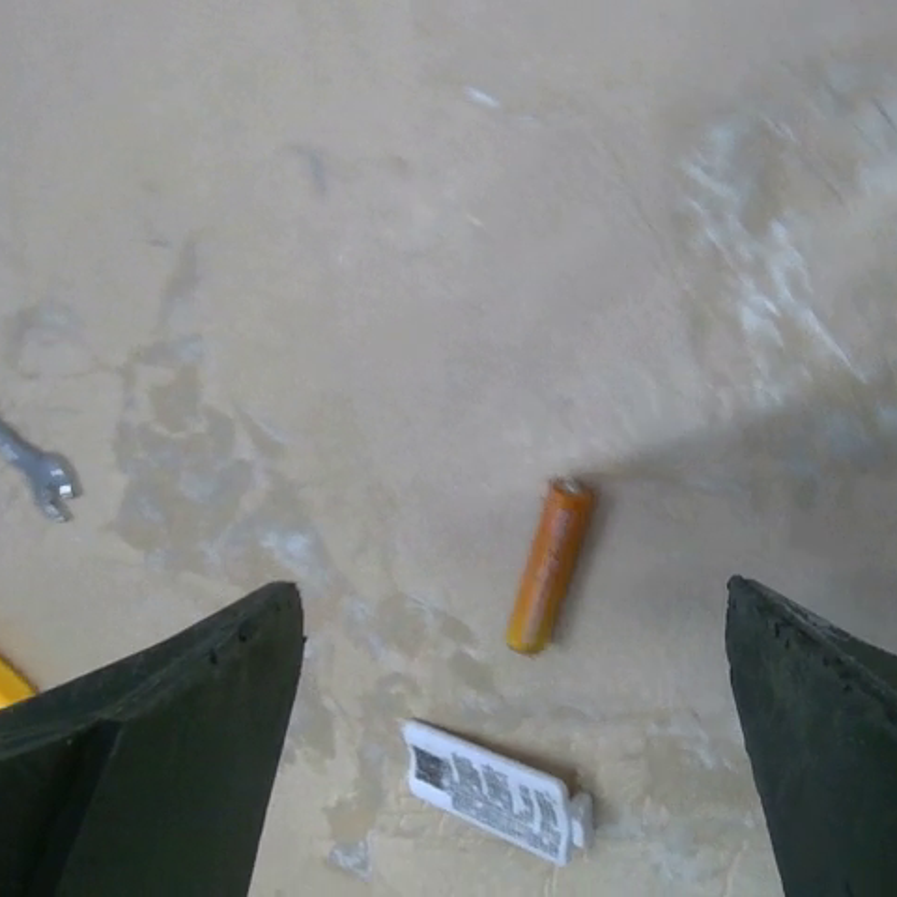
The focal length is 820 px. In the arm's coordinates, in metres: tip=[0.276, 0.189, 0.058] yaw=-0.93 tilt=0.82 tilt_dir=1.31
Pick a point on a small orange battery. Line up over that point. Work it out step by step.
Small orange battery: at (569, 499)
Where the gripper would land: (621, 542)
Offset right in the image: about -0.011 m
Offset up in the image: about 0.009 m
Image right, in the arm's axes = (cos(yaw), sin(yaw)) = (cos(-0.93), sin(-0.93)) = (0.598, -0.802)
Image up, in the arm's axes = (-sin(yaw), cos(yaw)) = (0.802, 0.598)
Move = offset right * image right + offset up * image up = -0.011 * (0.598, -0.802) + 0.009 * (0.802, 0.598) = (0.001, 0.014) m
Goal = tip + move = (0.276, 0.189) + (0.001, 0.014) = (0.277, 0.203) m
Distance to move = sqrt(0.001^2 + 0.014^2) = 0.014 m
Already lined up (within 0.02 m)? 0.014 < 0.02, so yes
